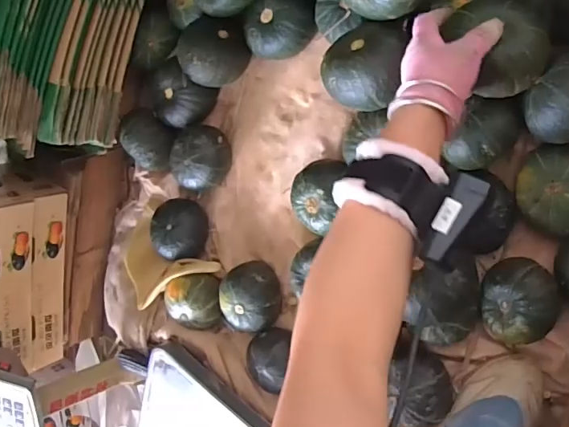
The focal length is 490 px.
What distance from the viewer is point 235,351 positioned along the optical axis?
69.6 cm

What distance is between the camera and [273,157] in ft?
2.189

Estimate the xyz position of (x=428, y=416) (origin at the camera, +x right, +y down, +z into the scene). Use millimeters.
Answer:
(161, 236, 517)

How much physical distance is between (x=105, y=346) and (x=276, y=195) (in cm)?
54.8

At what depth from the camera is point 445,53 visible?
36.9 cm

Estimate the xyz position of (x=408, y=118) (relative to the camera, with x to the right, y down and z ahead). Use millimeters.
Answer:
(89, -72, 357)

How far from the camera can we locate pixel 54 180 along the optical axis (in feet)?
2.409

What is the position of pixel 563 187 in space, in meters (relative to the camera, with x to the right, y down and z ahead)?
(0.268, -0.032, 0.426)

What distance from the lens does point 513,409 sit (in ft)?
1.312

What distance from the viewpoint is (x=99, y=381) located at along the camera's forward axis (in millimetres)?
753

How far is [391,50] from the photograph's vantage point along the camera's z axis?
459mm

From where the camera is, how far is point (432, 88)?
35.6cm

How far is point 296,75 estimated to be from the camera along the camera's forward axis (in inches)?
25.38
